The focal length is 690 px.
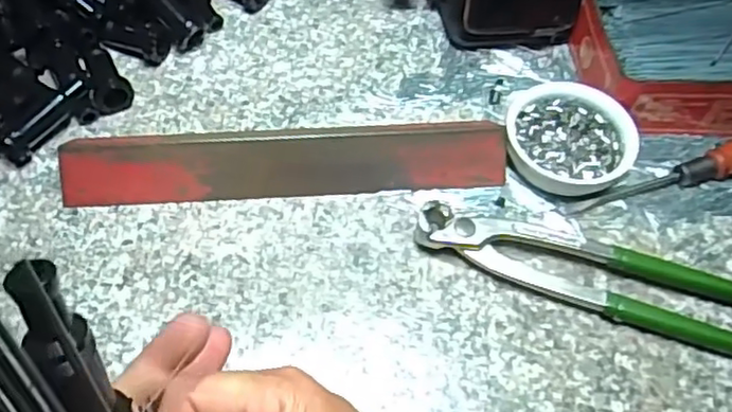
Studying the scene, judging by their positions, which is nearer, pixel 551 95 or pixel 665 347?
pixel 665 347

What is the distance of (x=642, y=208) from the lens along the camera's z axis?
42.5 centimetres

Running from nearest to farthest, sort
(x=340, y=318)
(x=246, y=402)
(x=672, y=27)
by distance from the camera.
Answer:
(x=246, y=402)
(x=340, y=318)
(x=672, y=27)

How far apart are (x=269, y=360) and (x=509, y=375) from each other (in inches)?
4.75

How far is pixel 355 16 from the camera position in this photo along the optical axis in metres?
0.494

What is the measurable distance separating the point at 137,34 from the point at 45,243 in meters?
0.162

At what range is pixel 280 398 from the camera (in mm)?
243

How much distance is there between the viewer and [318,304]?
37.1 cm

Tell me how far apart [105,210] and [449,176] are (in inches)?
8.04

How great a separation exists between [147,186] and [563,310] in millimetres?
240

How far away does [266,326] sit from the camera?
0.361m

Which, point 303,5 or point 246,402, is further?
point 303,5

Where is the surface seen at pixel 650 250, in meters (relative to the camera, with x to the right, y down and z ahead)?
(0.158, 0.024, 0.412)

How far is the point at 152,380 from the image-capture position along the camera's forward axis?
0.247 metres

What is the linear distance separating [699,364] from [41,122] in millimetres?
387

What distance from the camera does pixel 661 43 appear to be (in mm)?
446

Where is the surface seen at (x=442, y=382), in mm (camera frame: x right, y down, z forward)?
(36, 88, 357)

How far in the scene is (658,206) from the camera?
42.7 centimetres

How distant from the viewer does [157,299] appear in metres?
0.362

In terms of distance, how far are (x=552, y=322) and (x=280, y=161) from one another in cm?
17.3

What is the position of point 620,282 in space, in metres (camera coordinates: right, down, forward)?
(0.136, 0.041, 0.398)

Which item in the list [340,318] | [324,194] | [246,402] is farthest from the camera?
[324,194]
